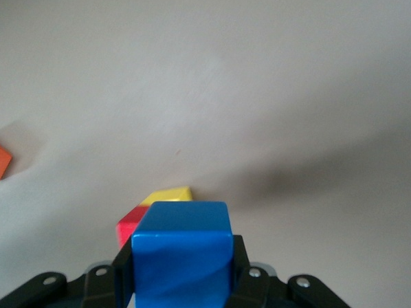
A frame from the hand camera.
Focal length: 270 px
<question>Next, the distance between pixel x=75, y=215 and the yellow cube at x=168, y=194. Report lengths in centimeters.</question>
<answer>Approximately 15.4 cm</answer>
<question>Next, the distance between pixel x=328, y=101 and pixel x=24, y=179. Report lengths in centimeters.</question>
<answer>Approximately 41.6 cm</answer>
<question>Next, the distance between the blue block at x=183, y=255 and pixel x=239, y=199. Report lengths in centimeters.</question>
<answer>Approximately 20.8 cm</answer>
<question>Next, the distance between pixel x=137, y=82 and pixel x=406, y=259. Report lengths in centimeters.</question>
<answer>Approximately 38.3 cm</answer>
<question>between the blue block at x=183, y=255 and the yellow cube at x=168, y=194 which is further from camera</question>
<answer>The yellow cube</answer>
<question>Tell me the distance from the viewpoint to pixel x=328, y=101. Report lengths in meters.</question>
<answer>Approximately 0.292 m</answer>
